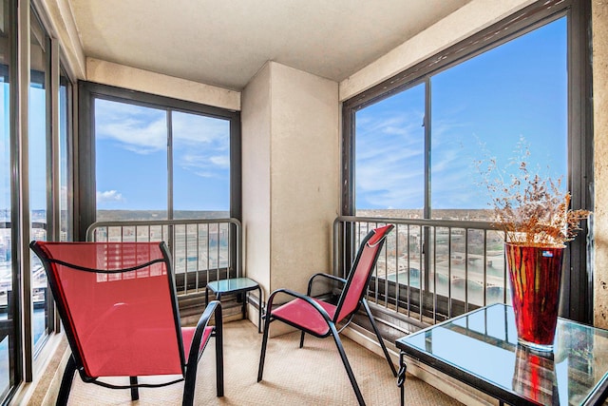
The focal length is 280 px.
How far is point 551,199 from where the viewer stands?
1.05 m

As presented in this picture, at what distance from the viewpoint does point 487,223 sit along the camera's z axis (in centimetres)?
153

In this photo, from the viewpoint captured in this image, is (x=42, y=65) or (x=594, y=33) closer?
(x=594, y=33)

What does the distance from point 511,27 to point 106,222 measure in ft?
10.4

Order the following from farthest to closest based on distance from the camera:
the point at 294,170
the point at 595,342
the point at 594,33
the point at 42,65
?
1. the point at 294,170
2. the point at 42,65
3. the point at 594,33
4. the point at 595,342

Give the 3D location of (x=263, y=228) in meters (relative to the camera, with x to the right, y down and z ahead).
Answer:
(-0.38, 0.24, 2.62)

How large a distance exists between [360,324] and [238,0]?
2558 millimetres

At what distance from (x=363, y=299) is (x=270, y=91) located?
1.91 meters

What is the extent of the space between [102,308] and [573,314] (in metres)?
2.09

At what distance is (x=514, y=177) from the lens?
1417 mm

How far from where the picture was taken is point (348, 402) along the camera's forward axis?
5.18 ft

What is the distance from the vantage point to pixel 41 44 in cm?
160

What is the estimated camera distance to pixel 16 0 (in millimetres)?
1246

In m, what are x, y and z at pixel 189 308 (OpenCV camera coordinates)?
(-1.10, 1.02, 2.67)

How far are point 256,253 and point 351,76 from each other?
6.54ft

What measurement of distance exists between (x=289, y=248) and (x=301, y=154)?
2.97 ft

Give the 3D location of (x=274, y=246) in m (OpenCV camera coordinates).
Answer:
(-0.27, 0.40, 2.52)

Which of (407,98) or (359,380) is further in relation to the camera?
(407,98)

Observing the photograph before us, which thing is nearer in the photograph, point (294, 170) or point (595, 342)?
point (595, 342)

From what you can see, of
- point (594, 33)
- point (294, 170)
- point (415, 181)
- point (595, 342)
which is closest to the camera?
point (595, 342)

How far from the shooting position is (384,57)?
2.39 meters

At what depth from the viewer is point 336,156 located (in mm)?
2889

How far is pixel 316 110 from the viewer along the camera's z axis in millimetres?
2762
